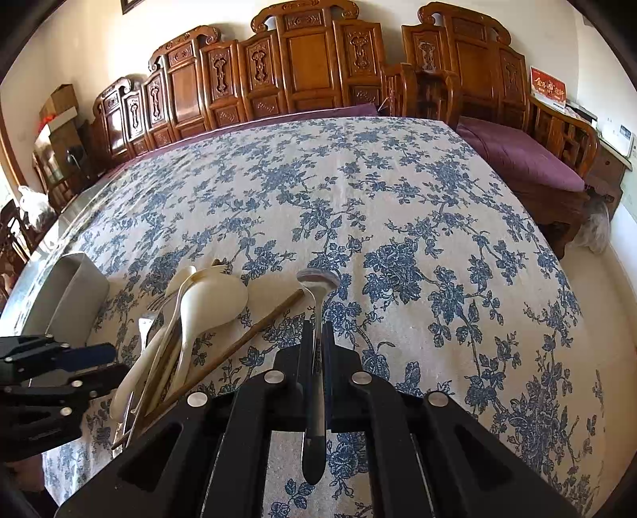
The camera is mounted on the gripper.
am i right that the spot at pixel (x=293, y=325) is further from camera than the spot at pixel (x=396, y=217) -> nope
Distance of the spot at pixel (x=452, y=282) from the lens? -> about 17.4 centimetres
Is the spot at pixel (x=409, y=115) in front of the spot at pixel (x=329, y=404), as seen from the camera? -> nope
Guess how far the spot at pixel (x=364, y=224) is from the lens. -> about 23.0 centimetres
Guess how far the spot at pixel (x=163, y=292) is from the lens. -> about 20.6 centimetres
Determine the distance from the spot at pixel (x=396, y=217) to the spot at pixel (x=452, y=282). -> about 8.9 centimetres
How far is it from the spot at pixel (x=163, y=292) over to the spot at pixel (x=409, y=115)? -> about 66.6 centimetres
